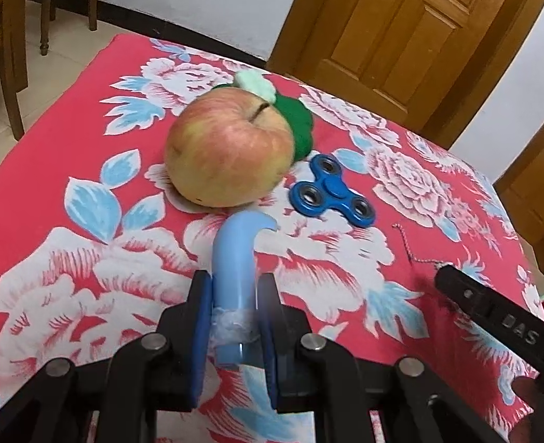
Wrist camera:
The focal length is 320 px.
[request] Could you estimate how much farther the spot at [429, 345] is from the camera than the apple located at [229, 149]? A rough figure will do.
[reply] 4 centimeters
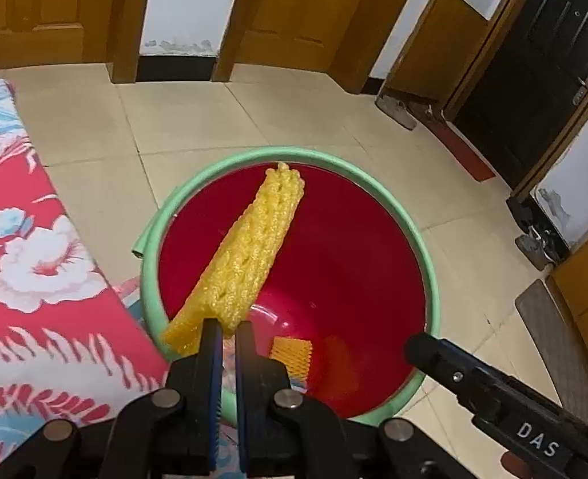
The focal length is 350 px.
[request] Could you estimate how much farther the spot at [64, 185] is from the camera than the spot at [301, 376]? A rough figure will do.
[reply] 39 centimeters
